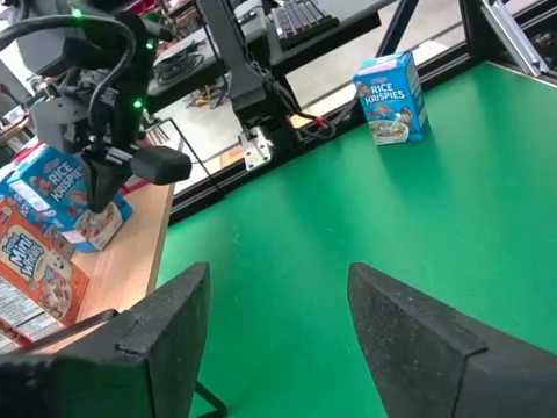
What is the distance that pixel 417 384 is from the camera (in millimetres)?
74

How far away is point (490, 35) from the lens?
62.1cm

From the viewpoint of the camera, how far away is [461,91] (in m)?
0.617

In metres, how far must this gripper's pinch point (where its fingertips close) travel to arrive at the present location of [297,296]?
0.351

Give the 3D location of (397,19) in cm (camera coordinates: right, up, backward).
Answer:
(18.2, 29.3, -59.8)

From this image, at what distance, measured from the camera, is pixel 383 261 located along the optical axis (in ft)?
1.425

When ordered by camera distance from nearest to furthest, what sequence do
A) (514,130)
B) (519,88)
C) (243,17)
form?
(514,130) → (519,88) → (243,17)

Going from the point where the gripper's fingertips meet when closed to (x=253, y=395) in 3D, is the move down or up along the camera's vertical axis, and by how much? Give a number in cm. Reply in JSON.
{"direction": "down", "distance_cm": 17.0}

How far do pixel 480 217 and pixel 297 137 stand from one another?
1.169 feet

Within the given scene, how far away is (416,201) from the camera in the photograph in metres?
0.483

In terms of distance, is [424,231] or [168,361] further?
[424,231]

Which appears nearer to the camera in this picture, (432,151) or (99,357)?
(99,357)

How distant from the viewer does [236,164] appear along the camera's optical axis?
0.737 meters

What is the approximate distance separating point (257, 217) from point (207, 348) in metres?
0.228

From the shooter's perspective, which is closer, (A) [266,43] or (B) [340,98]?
(B) [340,98]

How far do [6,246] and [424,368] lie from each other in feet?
1.167

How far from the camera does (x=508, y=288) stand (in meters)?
0.353

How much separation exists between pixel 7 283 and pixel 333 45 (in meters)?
0.928

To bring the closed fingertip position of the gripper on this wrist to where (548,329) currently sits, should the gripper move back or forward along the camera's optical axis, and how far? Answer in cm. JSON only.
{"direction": "forward", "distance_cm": 20.6}

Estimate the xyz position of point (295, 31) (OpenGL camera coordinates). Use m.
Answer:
(0.041, 0.460, -0.985)

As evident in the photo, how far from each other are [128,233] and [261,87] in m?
0.320

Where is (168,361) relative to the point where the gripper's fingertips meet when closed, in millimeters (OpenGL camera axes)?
(-20, -7, 44)

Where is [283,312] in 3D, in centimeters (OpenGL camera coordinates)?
(0.5, -12.2, -44.1)

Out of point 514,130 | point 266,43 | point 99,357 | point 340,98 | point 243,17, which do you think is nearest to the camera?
point 99,357

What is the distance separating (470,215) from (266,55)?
2.481ft

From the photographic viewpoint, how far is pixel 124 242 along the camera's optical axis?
424 millimetres

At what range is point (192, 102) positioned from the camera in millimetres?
3924
